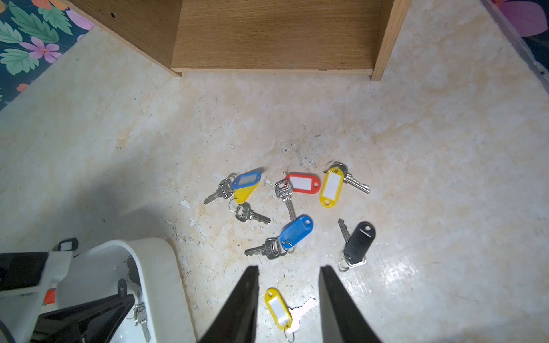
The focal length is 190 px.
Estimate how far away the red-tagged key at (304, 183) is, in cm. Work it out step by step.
True size ~ 4.0 cm
Edges: (289, 181), (320, 185)
Size in the image = sqrt((320 - 289)**2 + (185 - 181)**2) = 31 px
Depth = focal length * true size / size in the image = 190 * 4.0 / 31 = 24.5 cm
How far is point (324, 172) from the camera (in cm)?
25.0
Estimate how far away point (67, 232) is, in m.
0.38
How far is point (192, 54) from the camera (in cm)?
29.2
